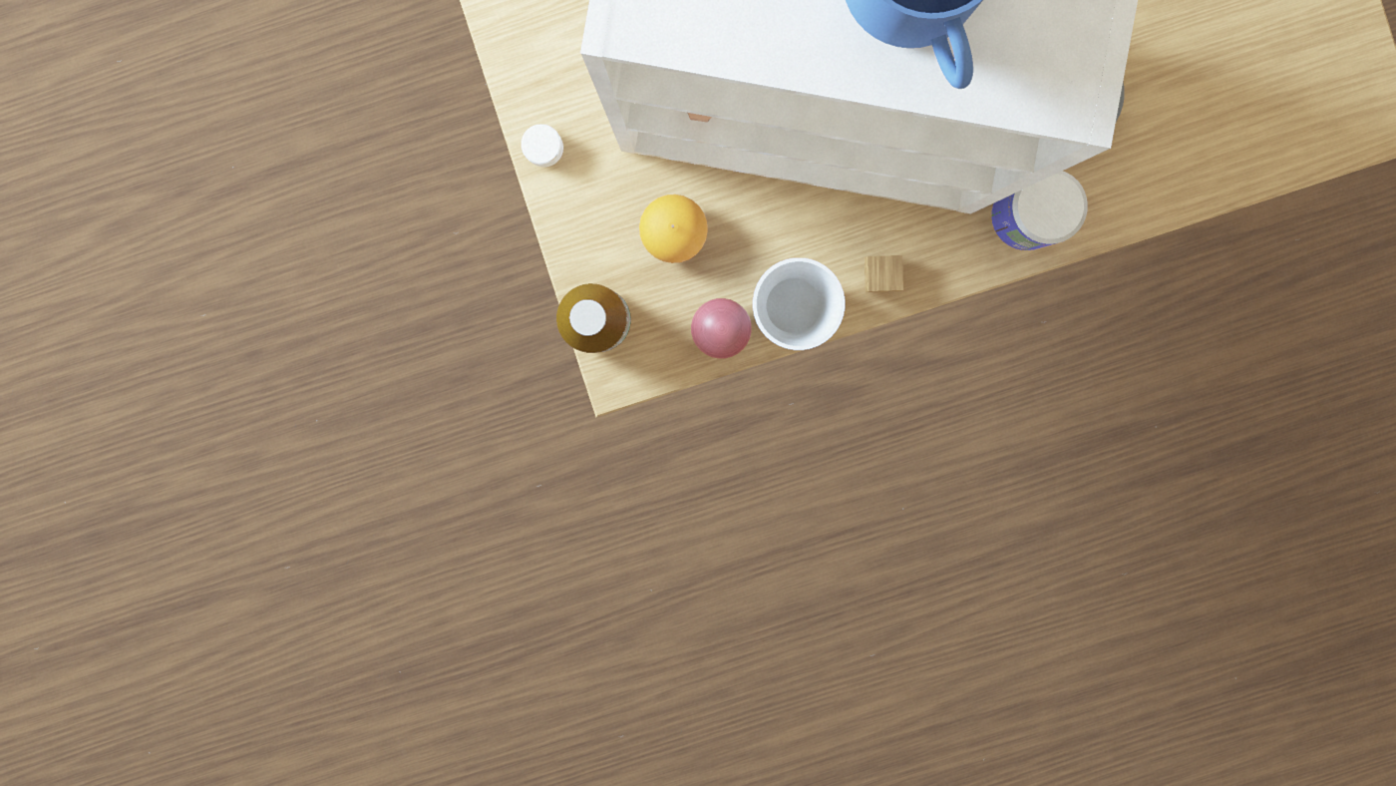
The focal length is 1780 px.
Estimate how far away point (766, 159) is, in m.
1.68
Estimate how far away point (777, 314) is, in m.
1.69
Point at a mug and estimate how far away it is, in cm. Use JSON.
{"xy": [922, 30], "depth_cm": 104.8}
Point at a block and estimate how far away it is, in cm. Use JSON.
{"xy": [883, 273], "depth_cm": 165.9}
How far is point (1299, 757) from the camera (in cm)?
252.1
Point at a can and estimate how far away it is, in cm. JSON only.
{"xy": [1041, 212], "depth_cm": 156.8}
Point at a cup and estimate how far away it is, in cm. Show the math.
Position in the image: (799, 303)
Edges: (753, 304), (844, 304)
Span in the image = 844 - 753 = 91 px
Physical span ~ 8.6 cm
Distance = focal length * physical span / span in the image = 1780 * 8.6 / 91 = 168.2 cm
